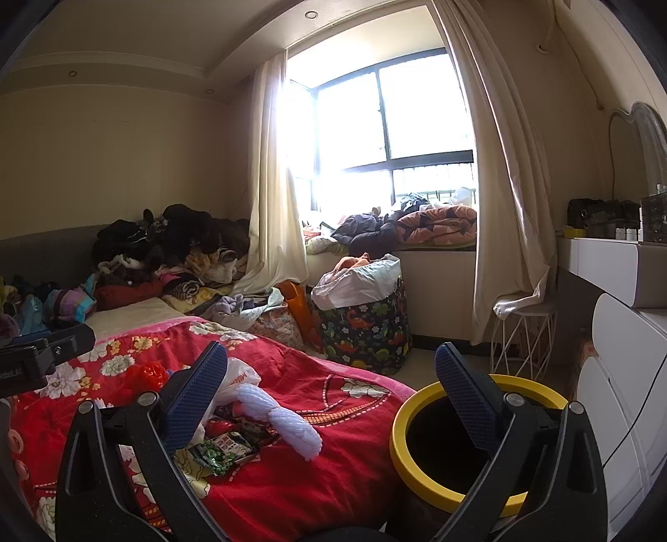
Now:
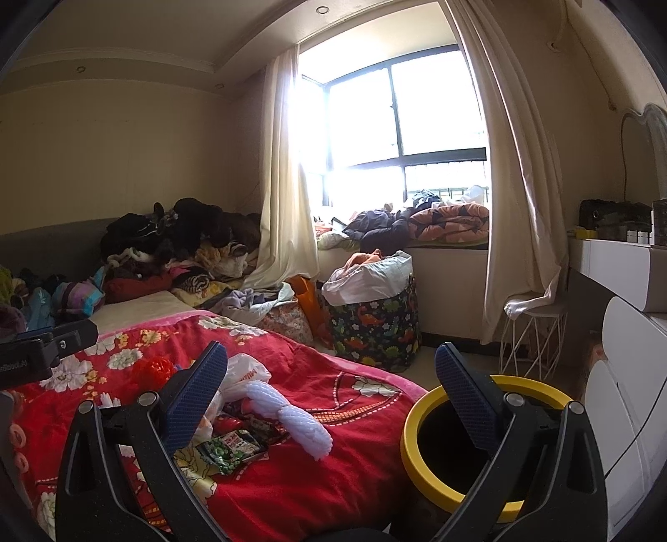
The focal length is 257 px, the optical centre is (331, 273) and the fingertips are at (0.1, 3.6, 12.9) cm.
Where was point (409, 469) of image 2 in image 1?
[399, 468]
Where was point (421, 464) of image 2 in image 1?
[411, 463]
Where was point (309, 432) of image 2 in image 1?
[299, 432]
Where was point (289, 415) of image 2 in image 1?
[279, 416]
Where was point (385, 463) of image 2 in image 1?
[376, 463]
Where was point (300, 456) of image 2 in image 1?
[291, 457]
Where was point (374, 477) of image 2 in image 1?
[365, 476]
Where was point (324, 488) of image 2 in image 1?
[315, 488]
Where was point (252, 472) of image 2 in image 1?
[244, 473]
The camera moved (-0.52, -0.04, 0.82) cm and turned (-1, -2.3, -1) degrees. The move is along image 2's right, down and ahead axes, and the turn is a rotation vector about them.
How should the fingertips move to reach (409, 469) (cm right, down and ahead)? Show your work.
Match in image 1: (399, 468)
Lens distortion: too large to triangulate
Depth ≈ 20.1 cm
Right of the camera ≈ 8.2 cm
Down from the camera ≈ 20.5 cm
From the fingertips = (right, down, depth) - fingertips = (8.2, 20.5, 20.1) - (0.1, 3.6, 12.9) = (8.1, 16.9, 7.2) cm
Is that point where the fingertips would close? no
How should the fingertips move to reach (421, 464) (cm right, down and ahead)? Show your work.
Match in image 1: (411, 463)
Lens distortion: too large to triangulate
Depth ≈ 20.0 cm
Right of the camera ≈ 9.3 cm
Down from the camera ≈ 19.9 cm
From the fingertips = (right, down, depth) - fingertips = (9.3, 19.9, 20.0) - (0.1, 3.6, 12.9) = (9.2, 16.3, 7.1) cm
Is that point where the fingertips would close? no
